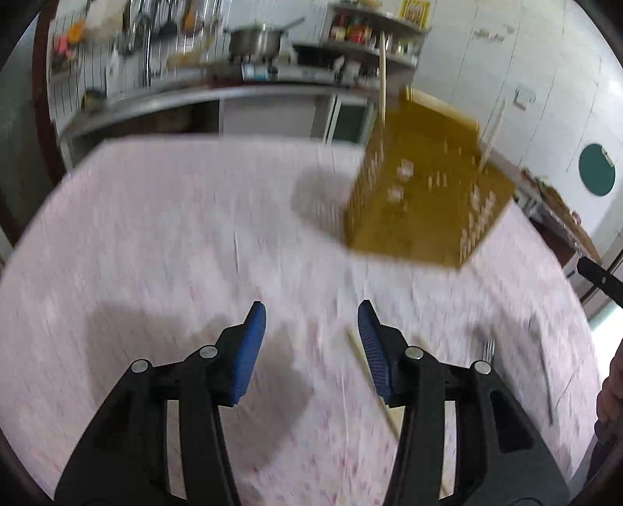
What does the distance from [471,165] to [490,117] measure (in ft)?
5.460

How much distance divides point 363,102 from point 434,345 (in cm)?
140.8

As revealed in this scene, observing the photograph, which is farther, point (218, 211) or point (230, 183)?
point (230, 183)

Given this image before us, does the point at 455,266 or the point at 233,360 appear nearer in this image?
the point at 233,360

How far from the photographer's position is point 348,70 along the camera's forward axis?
4.788ft

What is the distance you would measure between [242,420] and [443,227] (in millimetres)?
239

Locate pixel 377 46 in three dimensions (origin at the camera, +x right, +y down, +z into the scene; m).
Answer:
(0.463, -1.417, 1.197)

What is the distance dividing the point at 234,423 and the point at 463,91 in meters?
1.965

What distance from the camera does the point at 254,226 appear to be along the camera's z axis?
0.243 meters

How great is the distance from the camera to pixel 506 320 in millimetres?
221

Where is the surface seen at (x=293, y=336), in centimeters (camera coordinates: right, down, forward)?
(-1.3, 6.7, 17.5)

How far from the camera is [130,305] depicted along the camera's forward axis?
6.04 inches

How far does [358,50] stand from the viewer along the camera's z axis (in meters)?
1.349

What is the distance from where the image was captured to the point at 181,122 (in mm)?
740

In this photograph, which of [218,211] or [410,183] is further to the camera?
[218,211]

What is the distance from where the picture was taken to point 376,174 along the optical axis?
19.2 centimetres

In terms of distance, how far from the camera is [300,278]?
21.2 centimetres

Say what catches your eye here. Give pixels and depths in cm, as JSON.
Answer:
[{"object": "bench", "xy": [175, 234], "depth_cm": 21.5}, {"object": "yellow slotted holder", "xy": [425, 195], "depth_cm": 19.0}, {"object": "fork", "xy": [489, 348], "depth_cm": 19.1}, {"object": "loose chopstick", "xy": [391, 421], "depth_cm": 13.8}]
